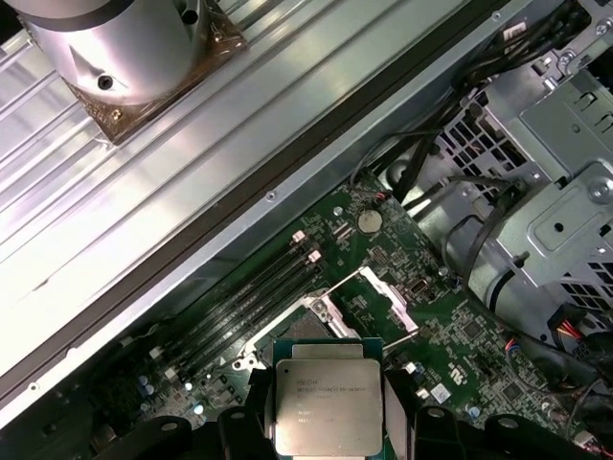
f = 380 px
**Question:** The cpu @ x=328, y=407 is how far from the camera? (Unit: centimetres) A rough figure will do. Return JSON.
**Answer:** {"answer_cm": 15}

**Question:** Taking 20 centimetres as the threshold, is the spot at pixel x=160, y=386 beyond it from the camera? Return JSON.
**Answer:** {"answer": true}

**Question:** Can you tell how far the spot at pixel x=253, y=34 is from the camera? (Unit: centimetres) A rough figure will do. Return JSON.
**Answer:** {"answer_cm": 36}

